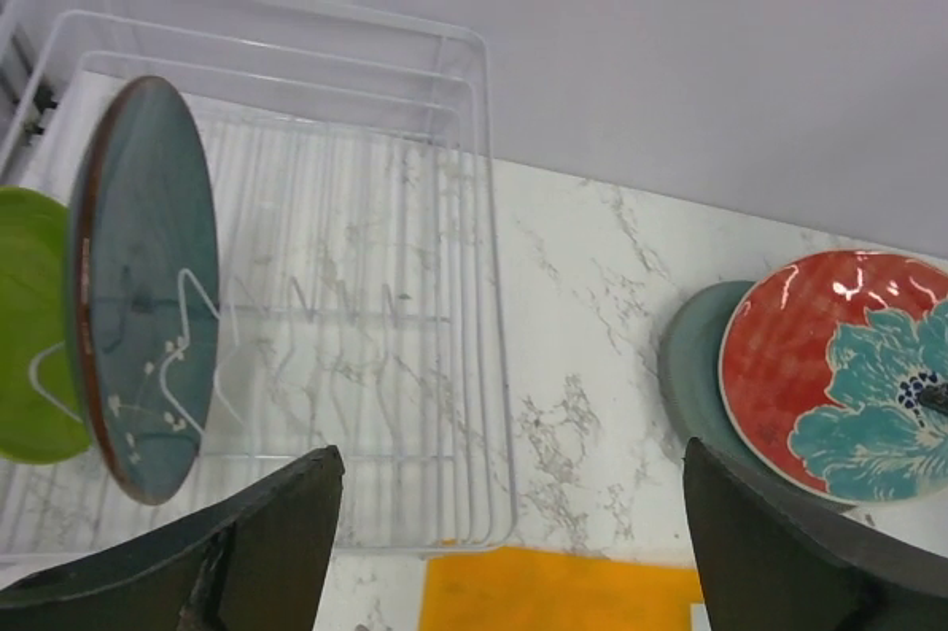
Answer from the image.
<question>With the gripper at the image centre, which of its sides is more likely to bump the lime-green plate seen at 27,336, right or left?</question>
<answer>Left.</answer>
<question>If this photo were mirrored left to right, would the part of the grey-green plate seen at 691,363 end up on the right half?</question>
<answer>No.</answer>
